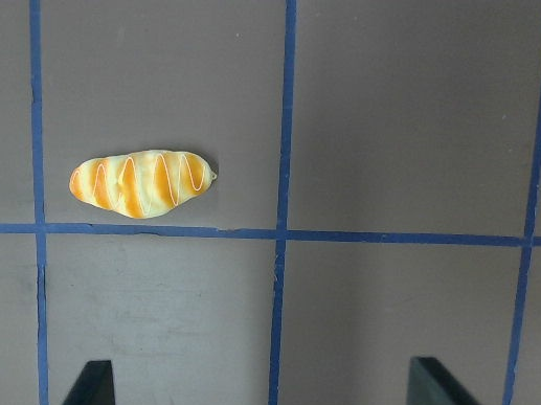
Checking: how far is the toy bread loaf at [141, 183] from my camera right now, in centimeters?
44.3 cm
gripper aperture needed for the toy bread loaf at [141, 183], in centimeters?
6.0 cm
